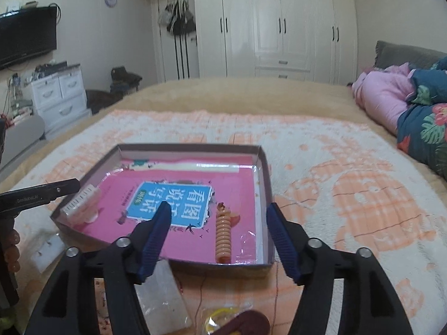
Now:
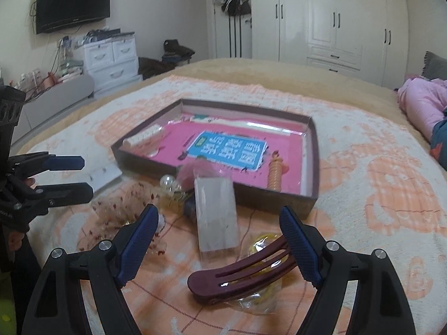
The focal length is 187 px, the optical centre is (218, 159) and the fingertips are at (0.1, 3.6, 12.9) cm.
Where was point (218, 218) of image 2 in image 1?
[162, 305]
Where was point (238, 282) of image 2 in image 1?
out of view
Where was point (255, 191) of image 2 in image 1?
[200, 266]
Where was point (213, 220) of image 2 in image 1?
[155, 307]
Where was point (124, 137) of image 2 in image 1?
[60, 205]
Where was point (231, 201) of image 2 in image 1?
[172, 286]
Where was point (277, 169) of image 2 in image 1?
[225, 227]
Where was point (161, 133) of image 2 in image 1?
[97, 195]
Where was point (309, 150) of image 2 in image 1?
[262, 188]
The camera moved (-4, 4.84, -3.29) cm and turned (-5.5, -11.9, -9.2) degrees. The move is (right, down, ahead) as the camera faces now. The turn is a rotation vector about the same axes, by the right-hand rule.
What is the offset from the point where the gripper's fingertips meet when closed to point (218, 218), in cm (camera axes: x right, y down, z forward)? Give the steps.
Same point in image 1: (162, 305)
Lens distortion: too large to triangulate
Depth by eye ≈ 16.8 cm
Right of the camera ≈ 0.0 cm
Down from the camera ≈ 5.5 cm
From the fingertips = (right, down, depth) − fingertips = (0.0, 5.5, 16.8) − (0.1, 3.6, 12.9) = (-0.1, 1.9, 3.9) cm
Between the fingers? no
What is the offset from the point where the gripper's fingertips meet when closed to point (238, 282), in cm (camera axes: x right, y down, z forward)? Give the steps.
Same point in image 1: out of view, so can't triangulate
Depth by eye ≈ 12.1 cm
Right of the camera ≈ 1.5 cm
Down from the camera ≈ 9.5 cm
From the fingertips = (right, down, depth) − fingertips = (1.5, 9.5, 12.1) − (0.1, 3.6, 12.9) = (1.4, 5.9, -0.8) cm
Between the fingers? no
